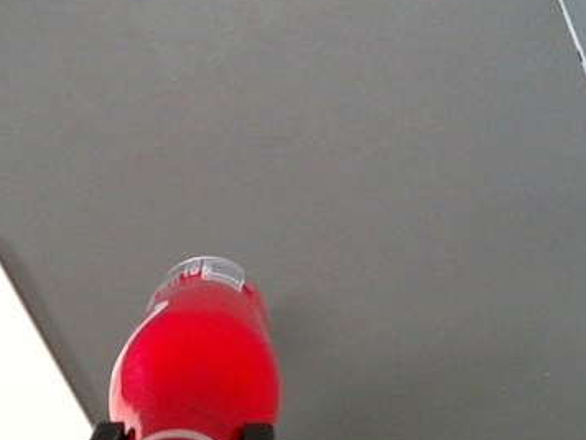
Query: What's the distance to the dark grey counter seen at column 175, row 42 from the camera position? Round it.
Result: Around 19 inches.
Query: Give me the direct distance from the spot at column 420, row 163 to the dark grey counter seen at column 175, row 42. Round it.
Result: Around 8 inches.
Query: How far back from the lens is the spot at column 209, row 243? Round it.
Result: Around 20 inches.
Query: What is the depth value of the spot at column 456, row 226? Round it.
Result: Around 20 inches.
